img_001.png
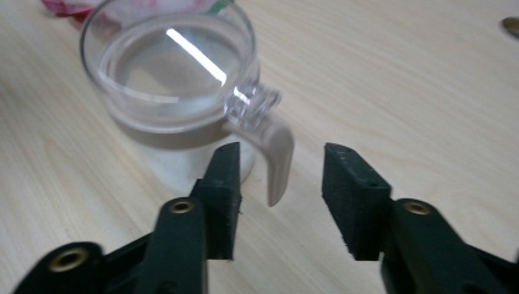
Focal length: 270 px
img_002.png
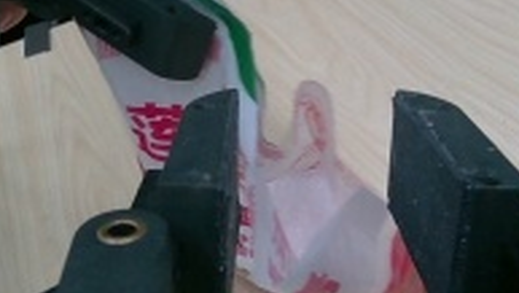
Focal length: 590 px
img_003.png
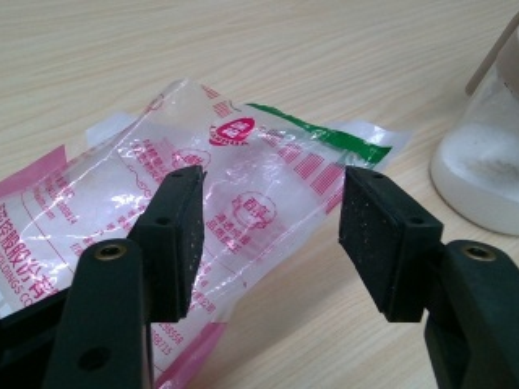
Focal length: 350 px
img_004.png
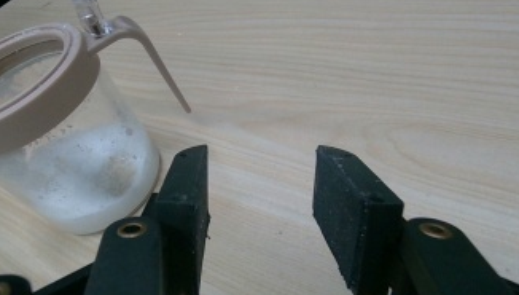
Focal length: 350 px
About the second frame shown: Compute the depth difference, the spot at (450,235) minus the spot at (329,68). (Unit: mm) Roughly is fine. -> -316
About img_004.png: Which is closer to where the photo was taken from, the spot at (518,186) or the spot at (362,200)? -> spot at (362,200)
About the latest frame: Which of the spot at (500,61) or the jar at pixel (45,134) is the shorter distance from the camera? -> jar at pixel (45,134)
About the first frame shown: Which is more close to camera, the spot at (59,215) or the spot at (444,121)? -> spot at (59,215)
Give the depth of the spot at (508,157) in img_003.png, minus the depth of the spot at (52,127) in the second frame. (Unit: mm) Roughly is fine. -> -216
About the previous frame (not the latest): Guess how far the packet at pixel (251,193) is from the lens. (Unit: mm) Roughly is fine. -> 165
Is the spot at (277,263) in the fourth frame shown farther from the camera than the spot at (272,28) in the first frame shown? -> No
